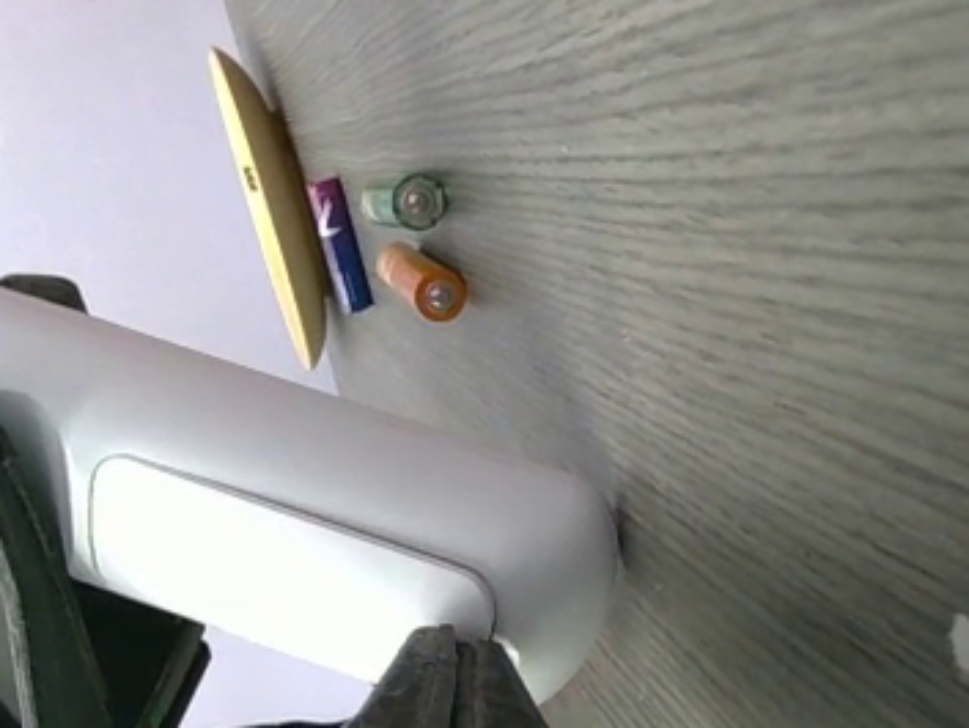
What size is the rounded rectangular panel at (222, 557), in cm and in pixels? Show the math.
Physical span ≈ 5.0 cm
Edges: (93, 512), (419, 626)
Span in pixels = √((419 − 93)² + (626 − 512)²) = 345 px
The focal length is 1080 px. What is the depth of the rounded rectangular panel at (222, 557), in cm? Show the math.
Depth = focal length × physical span / span in pixels = 1080 × 5.0 / 345 = 15.7 cm
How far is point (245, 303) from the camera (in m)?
0.669
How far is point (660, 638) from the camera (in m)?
0.154
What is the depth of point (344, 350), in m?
0.513
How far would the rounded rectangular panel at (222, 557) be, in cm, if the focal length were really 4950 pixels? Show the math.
Depth = focal length × physical span / span in pixels = 4950 × 5.0 / 345 = 71.7 cm
